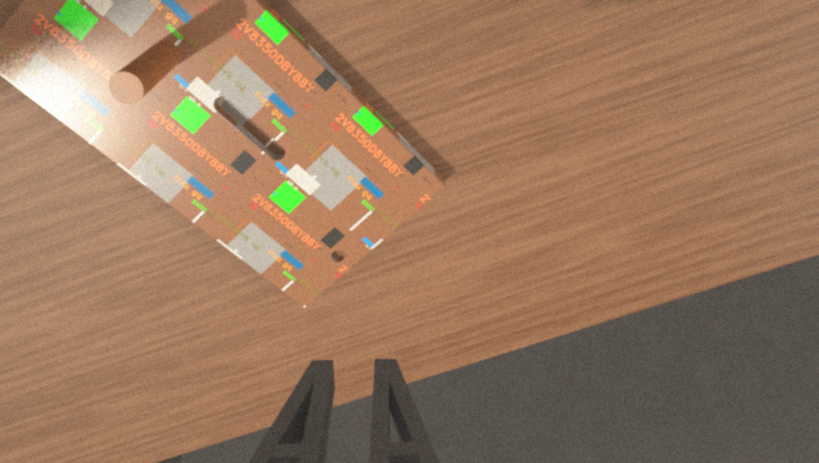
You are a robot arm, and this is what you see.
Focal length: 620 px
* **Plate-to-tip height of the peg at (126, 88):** 48 mm
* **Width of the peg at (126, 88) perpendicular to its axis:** 11 mm
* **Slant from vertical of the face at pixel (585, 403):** 0 deg
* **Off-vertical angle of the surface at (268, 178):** 90 deg
